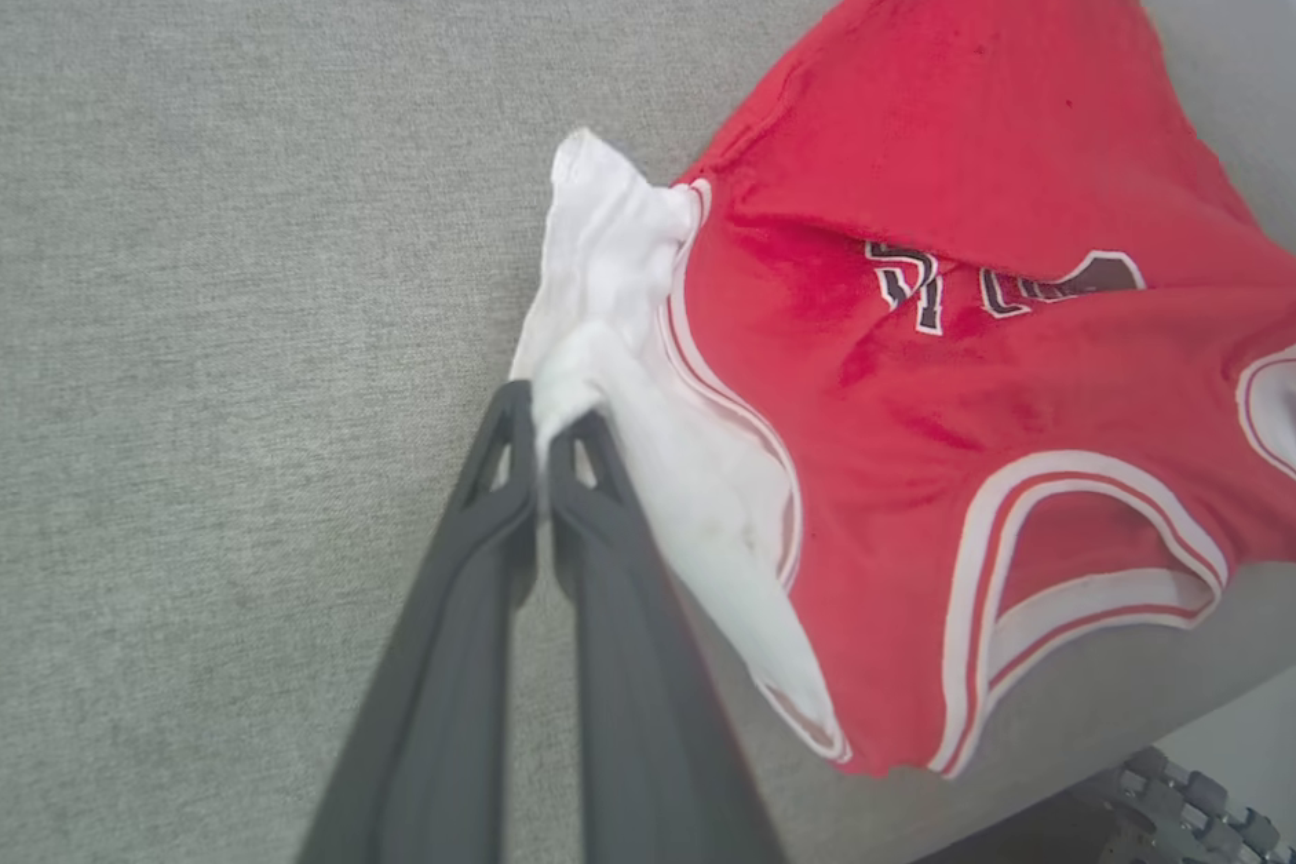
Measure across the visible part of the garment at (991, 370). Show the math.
Real size ≈ 26.3 cm
Endpoints: (763, 81), (1191, 623)
Apparent size = √((1191 − 763)² + (623 − 81)²) = 691 px
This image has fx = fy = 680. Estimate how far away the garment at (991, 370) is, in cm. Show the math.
Depth = focal length × real size ÷ apparent size = 680 × 26.3 ÷ 691 = 25.9 cm
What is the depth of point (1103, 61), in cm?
31.2
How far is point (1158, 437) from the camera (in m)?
0.254
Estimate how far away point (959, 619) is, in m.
0.206
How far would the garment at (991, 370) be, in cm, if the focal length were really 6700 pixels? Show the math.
Depth = focal length × real size ÷ apparent size = 6700 × 26.3 ÷ 691 = 255.0 cm
